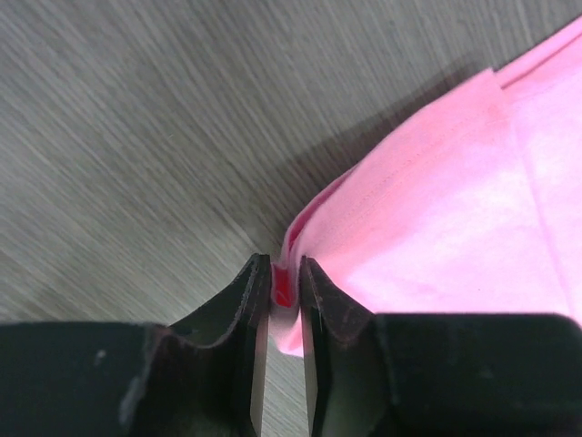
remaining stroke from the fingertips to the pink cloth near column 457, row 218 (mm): 28
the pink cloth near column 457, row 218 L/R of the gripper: right
